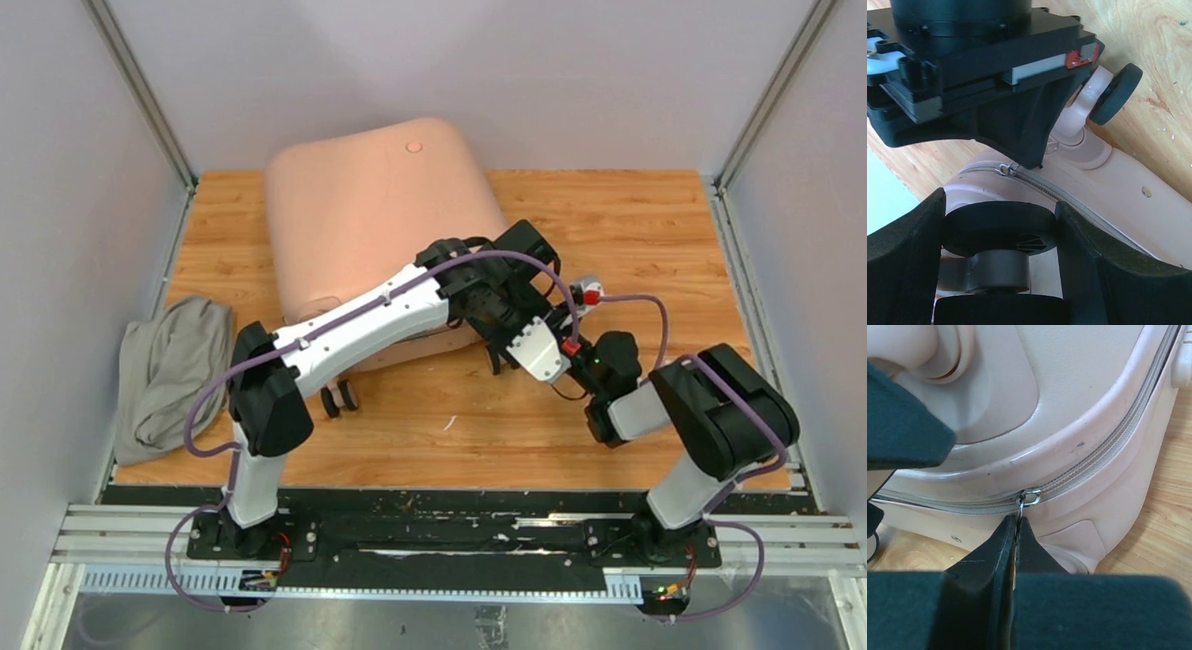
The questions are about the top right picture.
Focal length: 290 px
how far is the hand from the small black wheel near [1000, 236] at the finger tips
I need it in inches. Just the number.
1.3
